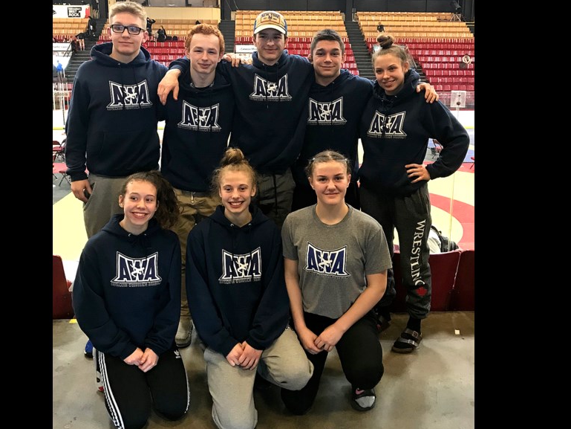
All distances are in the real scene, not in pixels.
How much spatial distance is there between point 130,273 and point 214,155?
864 millimetres

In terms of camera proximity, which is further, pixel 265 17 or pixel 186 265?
pixel 265 17

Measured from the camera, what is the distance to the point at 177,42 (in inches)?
763

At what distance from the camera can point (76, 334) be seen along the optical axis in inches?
115

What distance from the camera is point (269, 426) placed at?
2.20 meters

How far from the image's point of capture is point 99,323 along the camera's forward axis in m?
2.19

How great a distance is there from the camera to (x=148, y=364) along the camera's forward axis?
7.29ft

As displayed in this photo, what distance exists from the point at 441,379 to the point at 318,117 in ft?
5.13

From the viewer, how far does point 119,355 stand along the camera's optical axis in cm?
219

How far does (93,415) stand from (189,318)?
35.2 inches

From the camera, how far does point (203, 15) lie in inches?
847

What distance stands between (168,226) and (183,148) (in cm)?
56

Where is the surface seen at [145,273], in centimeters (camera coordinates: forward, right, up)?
(232, -67, -28)

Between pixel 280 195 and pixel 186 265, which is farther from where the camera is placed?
pixel 280 195

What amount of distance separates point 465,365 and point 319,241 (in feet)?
3.67

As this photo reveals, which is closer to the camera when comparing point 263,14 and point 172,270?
point 172,270

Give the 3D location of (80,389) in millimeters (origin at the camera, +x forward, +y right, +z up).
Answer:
(2435, -1031, -878)

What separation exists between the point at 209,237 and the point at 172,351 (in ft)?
1.90

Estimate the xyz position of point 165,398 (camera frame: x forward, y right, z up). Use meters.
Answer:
(2.19, -0.54, -0.82)

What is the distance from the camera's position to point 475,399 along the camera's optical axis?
154cm

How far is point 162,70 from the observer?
110 inches
